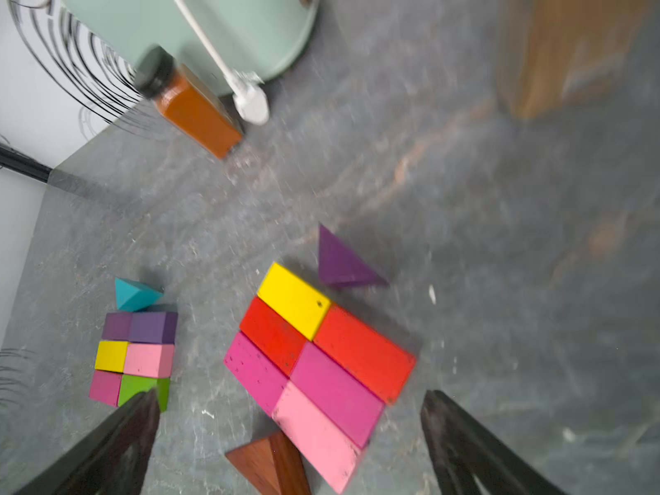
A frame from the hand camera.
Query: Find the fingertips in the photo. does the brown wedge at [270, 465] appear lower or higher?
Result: lower
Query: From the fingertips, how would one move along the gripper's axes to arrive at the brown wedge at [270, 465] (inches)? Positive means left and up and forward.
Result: 0.5, -4.1, 1.4
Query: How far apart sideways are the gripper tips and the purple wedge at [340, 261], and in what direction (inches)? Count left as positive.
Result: -1.3
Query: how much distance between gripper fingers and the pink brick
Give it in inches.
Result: 4.1
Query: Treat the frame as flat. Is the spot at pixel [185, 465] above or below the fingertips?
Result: below
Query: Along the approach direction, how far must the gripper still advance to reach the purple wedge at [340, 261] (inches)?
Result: 3.9
